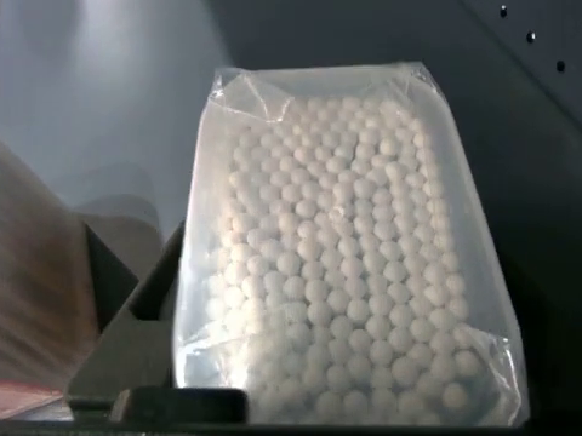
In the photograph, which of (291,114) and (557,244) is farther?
(557,244)

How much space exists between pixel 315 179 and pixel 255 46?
0.183 meters

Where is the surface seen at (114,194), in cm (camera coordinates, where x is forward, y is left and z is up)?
(19.2, 8.3, 1.1)

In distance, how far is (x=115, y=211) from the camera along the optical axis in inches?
7.38

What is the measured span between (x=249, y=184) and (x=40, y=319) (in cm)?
8.4

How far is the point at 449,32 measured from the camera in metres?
0.246

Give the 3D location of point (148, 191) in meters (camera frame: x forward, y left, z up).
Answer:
(0.192, 0.067, 0.012)

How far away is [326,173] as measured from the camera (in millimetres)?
90

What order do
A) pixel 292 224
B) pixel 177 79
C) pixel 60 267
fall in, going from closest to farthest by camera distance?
pixel 292 224, pixel 60 267, pixel 177 79

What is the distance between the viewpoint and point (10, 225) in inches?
4.53

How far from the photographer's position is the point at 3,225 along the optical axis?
0.111m

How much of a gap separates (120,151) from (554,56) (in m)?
0.232

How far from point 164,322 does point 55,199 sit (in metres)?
0.108

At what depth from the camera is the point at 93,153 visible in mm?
204

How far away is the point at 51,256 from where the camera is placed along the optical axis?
0.141 metres

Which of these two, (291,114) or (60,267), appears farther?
(60,267)

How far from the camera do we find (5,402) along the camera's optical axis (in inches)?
5.08

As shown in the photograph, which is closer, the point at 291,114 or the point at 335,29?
the point at 291,114

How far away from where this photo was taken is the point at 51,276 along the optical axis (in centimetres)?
13.7

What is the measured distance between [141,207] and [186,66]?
0.318ft

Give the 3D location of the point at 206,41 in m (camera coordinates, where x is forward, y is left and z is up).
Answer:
(0.246, 0.051, 0.108)

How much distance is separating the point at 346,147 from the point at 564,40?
0.185m

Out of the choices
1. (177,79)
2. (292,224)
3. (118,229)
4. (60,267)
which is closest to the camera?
(292,224)
